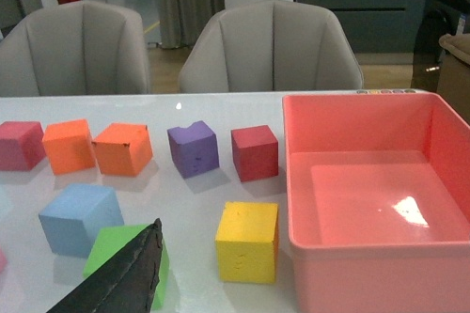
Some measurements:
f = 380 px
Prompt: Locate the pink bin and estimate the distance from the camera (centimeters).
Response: <383, 275>, 32.9 cm

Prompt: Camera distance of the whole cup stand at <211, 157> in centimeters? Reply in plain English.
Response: This photo doesn't show any whole cup stand.

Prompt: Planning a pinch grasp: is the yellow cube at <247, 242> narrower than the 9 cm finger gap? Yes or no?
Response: Yes

